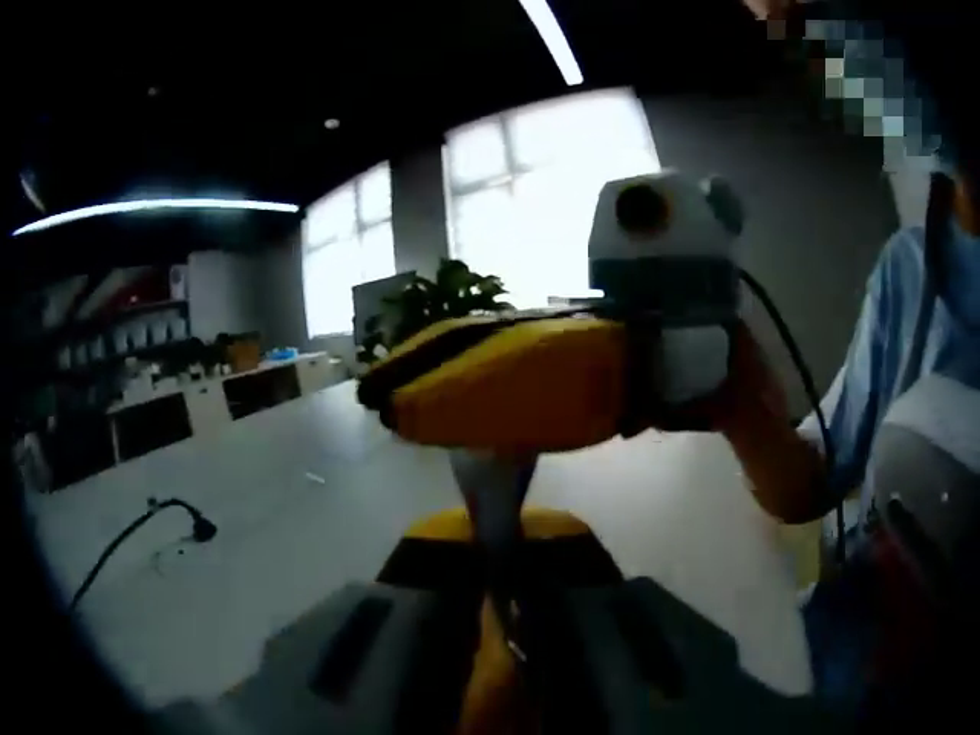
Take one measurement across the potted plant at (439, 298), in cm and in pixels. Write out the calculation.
Physical span ≈ 35.9 cm
Endpoints: (366, 328), (495, 276)
Span in pixels = sqrt((495 - 366)^2 + (328 - 276)^2) = 139 px
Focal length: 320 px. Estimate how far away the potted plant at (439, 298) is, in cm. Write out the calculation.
Distance from the camera = focal length * physical span / span in pixels = 320 * 35.9 / 139 = 82.6 cm
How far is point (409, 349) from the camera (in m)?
0.077
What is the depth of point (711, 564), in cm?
18.8
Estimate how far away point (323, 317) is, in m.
3.434
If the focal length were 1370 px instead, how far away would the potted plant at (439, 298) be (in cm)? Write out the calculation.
Distance from the camera = focal length * physical span / span in pixels = 1370 * 35.9 / 139 = 353.8 cm
